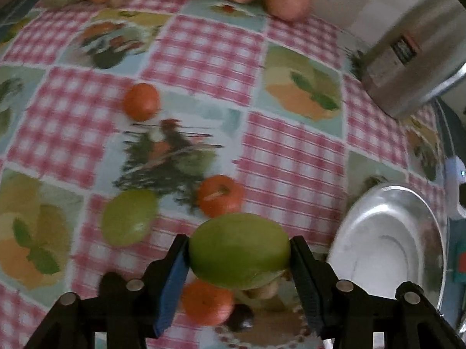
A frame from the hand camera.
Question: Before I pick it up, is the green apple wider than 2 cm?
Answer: Yes

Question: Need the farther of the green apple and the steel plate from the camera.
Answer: The steel plate

